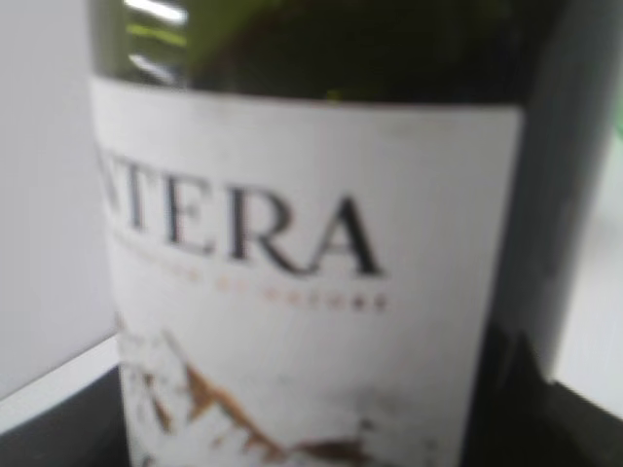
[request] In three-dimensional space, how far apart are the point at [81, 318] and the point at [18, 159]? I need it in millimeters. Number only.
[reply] 138
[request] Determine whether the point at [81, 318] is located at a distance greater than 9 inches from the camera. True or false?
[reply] true
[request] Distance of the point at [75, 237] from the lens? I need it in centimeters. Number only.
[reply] 37.1
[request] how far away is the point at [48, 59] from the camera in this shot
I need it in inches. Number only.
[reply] 12.0
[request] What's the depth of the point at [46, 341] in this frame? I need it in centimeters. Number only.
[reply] 38.0
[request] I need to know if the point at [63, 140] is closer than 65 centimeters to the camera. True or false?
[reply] true
